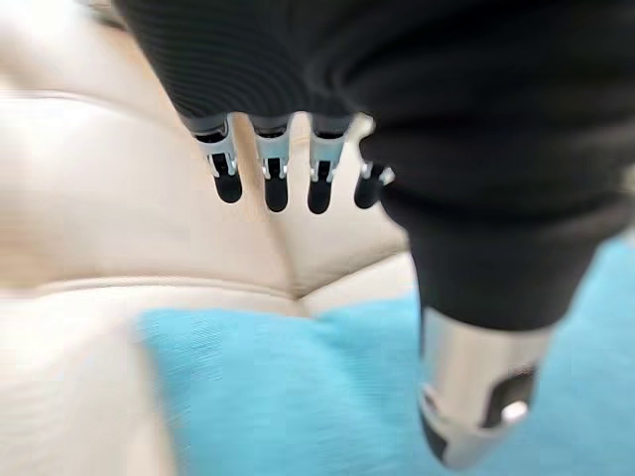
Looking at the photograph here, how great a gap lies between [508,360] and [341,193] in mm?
383

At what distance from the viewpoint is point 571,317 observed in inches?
7.73

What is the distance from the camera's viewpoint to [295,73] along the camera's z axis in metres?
0.068

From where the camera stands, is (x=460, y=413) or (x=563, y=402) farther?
(x=563, y=402)

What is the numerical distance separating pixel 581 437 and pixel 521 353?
0.136 metres

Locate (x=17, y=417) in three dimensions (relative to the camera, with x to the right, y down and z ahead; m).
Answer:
(-0.125, 0.066, 0.124)

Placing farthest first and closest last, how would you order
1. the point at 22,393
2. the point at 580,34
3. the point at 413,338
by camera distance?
the point at 413,338, the point at 22,393, the point at 580,34

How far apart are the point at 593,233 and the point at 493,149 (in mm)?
21

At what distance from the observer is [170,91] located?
78 mm

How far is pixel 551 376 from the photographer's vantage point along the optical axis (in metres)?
0.172

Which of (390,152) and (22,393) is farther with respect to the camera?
(22,393)

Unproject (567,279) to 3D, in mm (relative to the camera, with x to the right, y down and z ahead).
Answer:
(45, 4, 58)

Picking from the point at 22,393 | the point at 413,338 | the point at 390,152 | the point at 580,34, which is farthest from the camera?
the point at 413,338

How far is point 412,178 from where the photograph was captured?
0.063 meters

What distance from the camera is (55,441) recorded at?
0.422ft

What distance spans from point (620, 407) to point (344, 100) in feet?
0.670

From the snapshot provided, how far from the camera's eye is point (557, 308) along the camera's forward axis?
6.2 centimetres

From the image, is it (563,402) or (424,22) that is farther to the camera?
(563,402)

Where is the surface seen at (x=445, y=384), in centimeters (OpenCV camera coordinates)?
(3.1, 3.3, 8.0)

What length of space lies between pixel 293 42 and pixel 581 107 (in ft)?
0.152

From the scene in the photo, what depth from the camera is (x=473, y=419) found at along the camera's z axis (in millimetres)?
78

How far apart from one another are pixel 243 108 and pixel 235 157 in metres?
0.071

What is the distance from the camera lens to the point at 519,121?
0.040 metres
